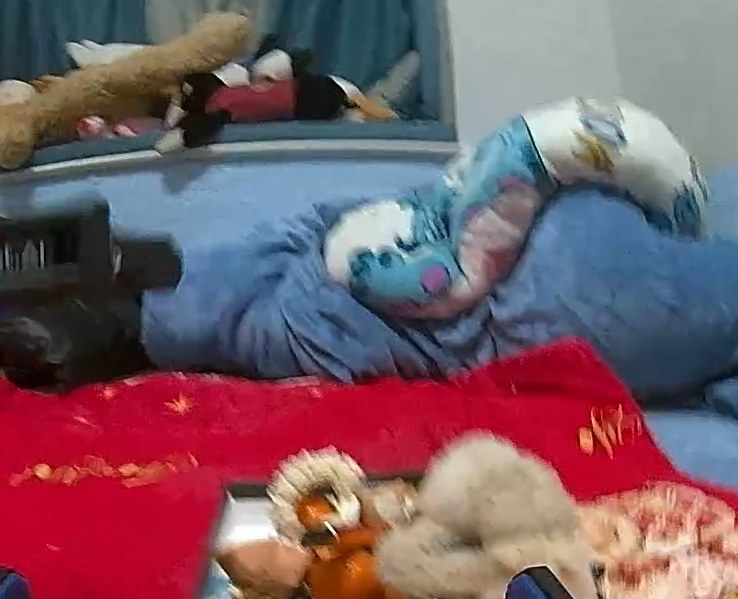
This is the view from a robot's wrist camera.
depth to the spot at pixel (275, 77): 1.39 m
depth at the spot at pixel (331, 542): 0.29 m
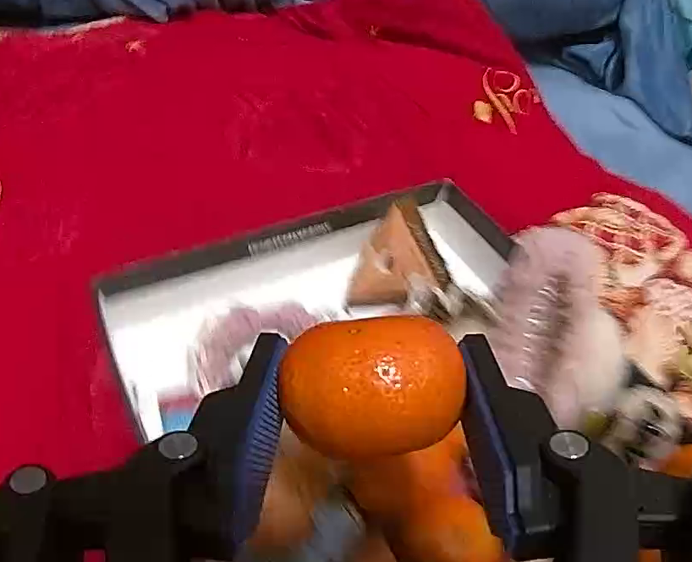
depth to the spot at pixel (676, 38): 0.47 m
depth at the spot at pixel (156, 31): 0.43 m
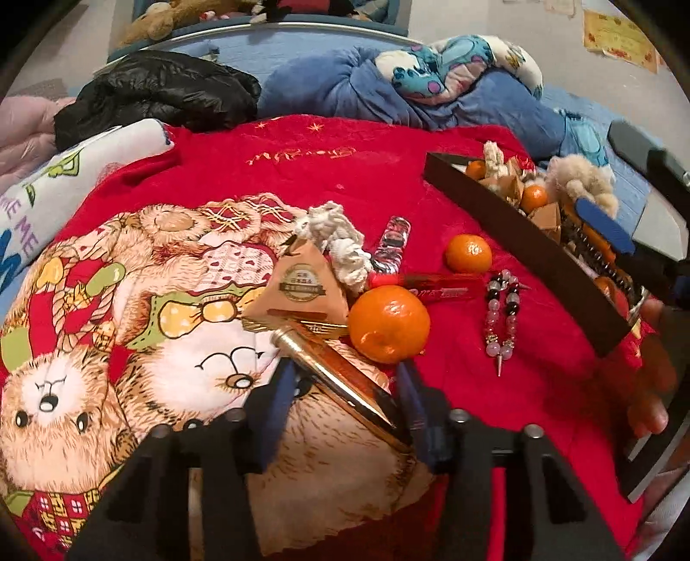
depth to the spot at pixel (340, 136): 0.46 m
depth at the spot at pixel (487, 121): 0.53 m
